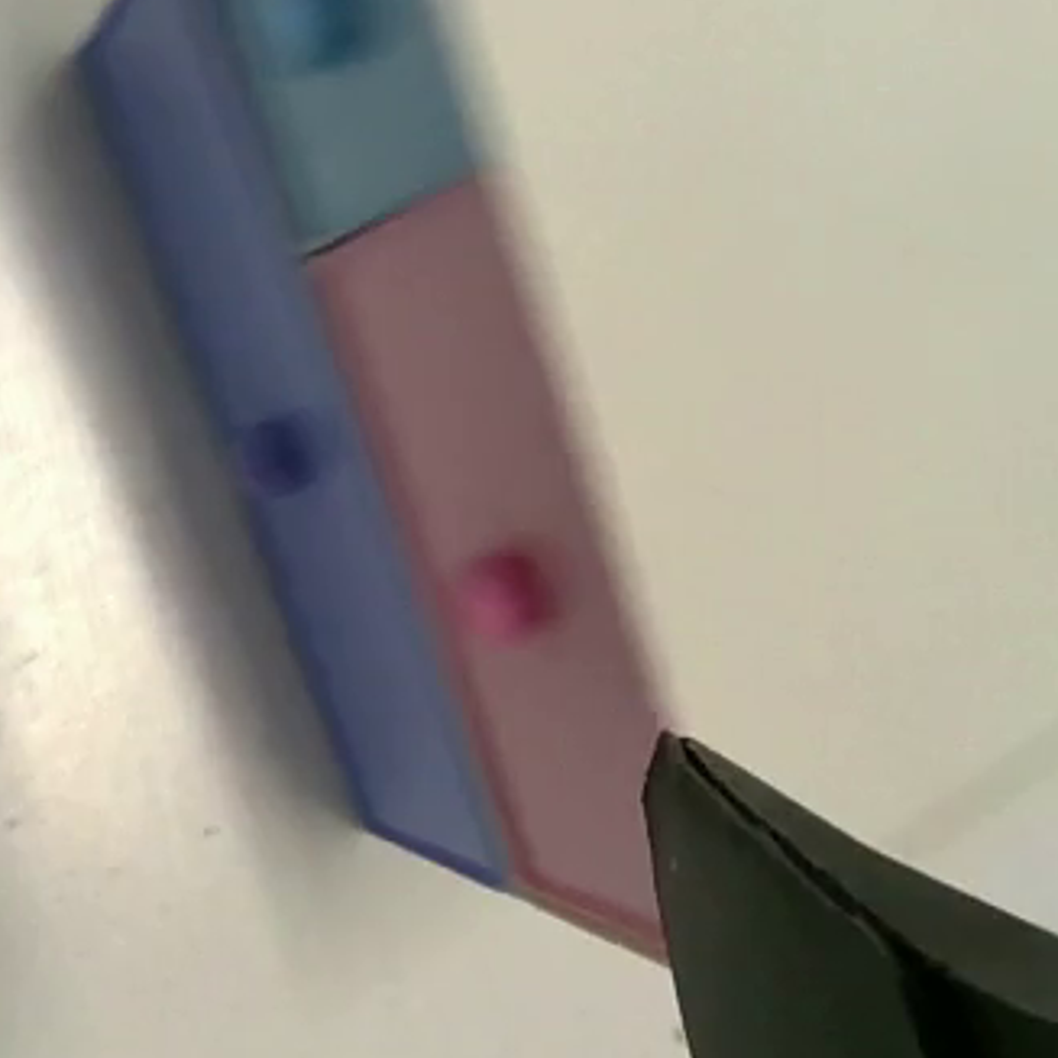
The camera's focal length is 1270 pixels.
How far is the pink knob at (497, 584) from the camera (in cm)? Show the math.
Actual size ~ 1.7 cm
Edges: (484, 557), (523, 635)
Size in pixels = sqrt((523 - 484)**2 + (635 - 557)**2) = 87 px
Depth = focal length * actual size / size in pixels = 1270 * 1.7 / 87 = 24.8 cm
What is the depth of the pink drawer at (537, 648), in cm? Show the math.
Actual size ~ 14.9 cm
Edges: (394, 219), (636, 944)
Size in pixels = sqrt((636 - 394)**2 + (944 - 219)**2) = 764 px
Depth = focal length * actual size / size in pixels = 1270 * 14.9 / 764 = 24.8 cm
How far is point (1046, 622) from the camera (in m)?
0.259
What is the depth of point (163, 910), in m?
0.347
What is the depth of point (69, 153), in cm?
32.8
